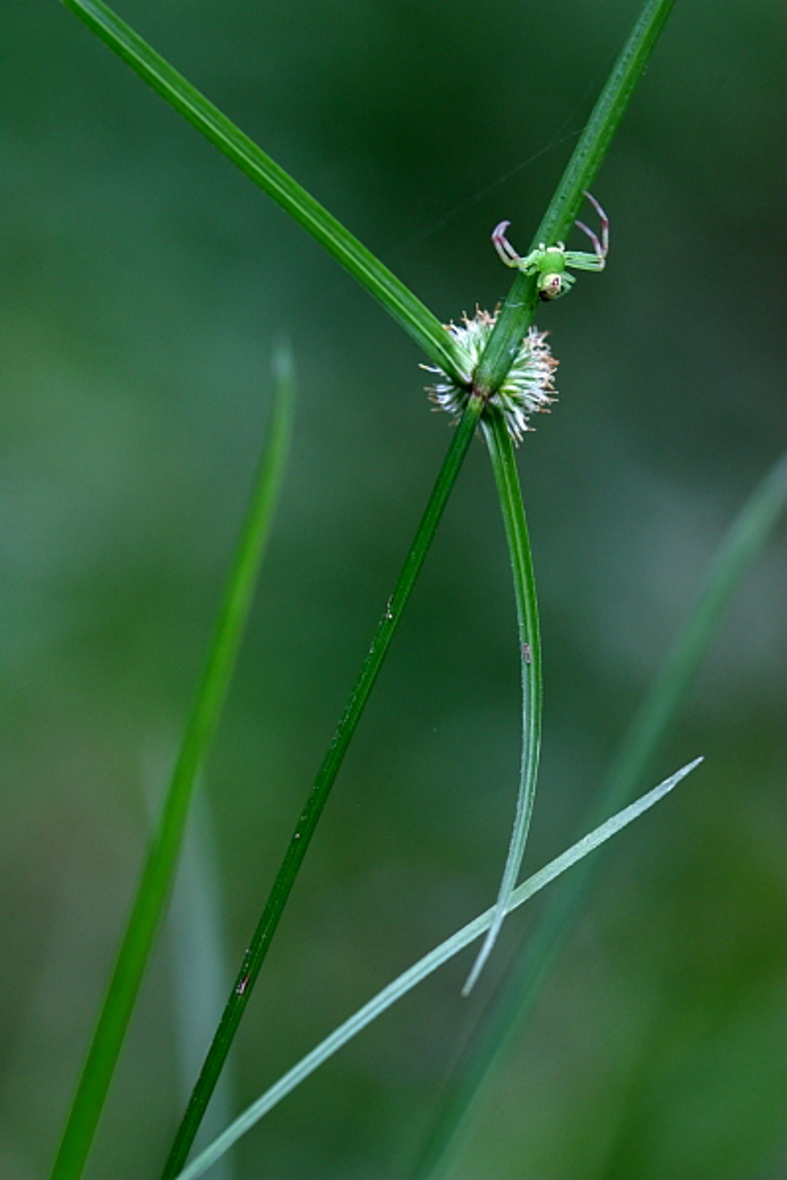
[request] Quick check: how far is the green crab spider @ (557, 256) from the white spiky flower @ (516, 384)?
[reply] Looks like 0.4 inches.
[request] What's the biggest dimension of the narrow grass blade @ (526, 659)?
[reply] Maybe 1.5 inches.
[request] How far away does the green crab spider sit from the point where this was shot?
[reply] 4.3 inches, roughly.
